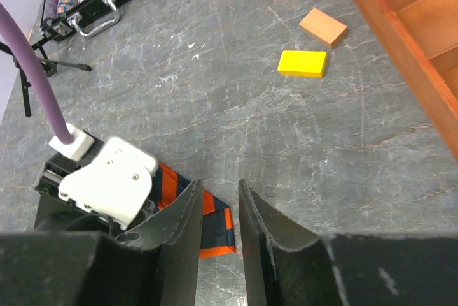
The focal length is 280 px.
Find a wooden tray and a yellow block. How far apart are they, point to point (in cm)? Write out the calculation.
Wooden tray: pixel (435, 33), depth: about 26.1 cm
Yellow block: pixel (300, 63), depth: about 30.8 cm
Gap across the image: about 11.7 cm
Depth gap = 30.8 - 26.1 = 4.7 cm
Distance = sqrt(gap across the image^2 + depth gap^2) = sqrt(11.7^2 + 4.7^2) = 12.6 cm
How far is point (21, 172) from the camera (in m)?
0.531
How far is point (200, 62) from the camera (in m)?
0.391
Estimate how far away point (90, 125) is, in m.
0.470
